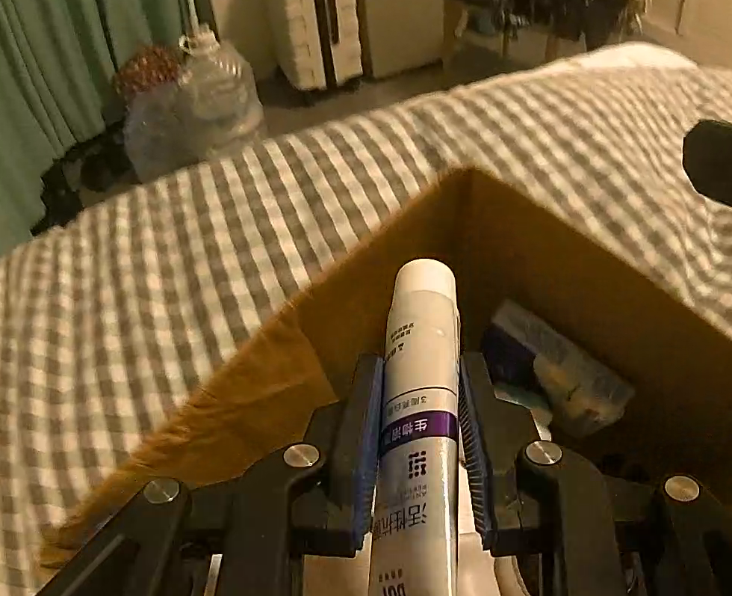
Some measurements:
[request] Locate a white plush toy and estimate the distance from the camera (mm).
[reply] can't see any white plush toy
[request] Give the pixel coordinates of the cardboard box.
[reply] (644,307)
